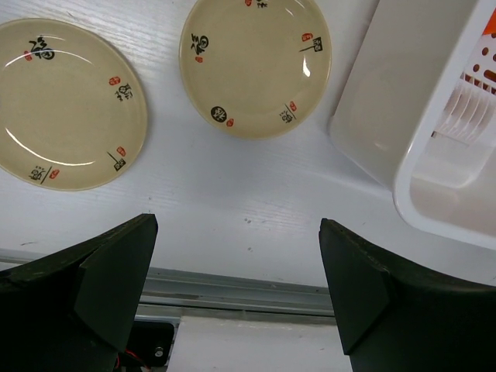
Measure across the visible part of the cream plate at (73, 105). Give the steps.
Real size ~ 14.9 cm
Edge pixels: (73, 25), (73, 189)
Apparent size = 189 - 25 = 164 px
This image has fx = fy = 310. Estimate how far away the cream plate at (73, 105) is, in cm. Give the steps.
Distance = focal length * real size / apparent size = 310 * 14.9 / 164 = 28.2 cm
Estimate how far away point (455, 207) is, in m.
0.372
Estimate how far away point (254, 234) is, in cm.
38.3
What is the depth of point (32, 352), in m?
0.070
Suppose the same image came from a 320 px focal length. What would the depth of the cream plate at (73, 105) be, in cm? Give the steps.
Distance = focal length * real size / apparent size = 320 * 14.9 / 164 = 29.1 cm
